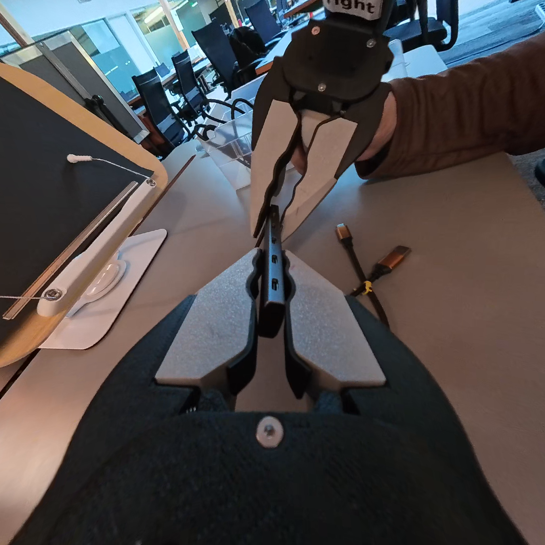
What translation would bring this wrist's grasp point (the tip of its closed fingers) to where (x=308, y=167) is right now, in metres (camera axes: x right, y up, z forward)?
(0.027, 0.062, 0.015)

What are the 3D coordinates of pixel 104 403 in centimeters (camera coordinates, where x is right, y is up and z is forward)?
(-4.3, -3.3, 5.8)

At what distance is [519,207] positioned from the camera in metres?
0.192

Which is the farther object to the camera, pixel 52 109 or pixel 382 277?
pixel 52 109

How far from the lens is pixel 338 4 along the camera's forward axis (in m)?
0.149

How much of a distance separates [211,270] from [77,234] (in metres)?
0.152

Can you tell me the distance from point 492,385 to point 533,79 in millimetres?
258

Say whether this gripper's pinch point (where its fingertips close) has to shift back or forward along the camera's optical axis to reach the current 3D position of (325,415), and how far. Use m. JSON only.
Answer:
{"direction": "back", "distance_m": 0.100}

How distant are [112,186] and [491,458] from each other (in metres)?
0.431

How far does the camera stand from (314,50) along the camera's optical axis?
16.2 cm

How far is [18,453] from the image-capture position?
0.766ft

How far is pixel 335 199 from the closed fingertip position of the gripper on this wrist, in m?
0.178

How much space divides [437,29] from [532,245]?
2.092 metres

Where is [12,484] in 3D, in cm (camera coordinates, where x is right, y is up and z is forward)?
(-24.2, -19.8, 21.3)

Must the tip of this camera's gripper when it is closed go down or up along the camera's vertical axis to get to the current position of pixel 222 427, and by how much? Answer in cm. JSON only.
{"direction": "down", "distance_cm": 4.9}

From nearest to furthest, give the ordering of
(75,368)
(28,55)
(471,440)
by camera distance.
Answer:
1. (471,440)
2. (75,368)
3. (28,55)

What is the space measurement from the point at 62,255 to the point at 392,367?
316 millimetres

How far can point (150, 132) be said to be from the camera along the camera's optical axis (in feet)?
7.786

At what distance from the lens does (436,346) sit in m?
0.154

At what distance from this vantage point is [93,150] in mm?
314

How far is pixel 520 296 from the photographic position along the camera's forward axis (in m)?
0.153

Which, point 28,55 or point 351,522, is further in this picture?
point 28,55

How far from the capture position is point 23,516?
0.191 metres

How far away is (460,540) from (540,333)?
16.5cm

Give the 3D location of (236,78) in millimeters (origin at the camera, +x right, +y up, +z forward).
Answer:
(-271, 1463, 1727)

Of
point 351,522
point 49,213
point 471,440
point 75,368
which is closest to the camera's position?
point 351,522

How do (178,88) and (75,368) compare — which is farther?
(178,88)
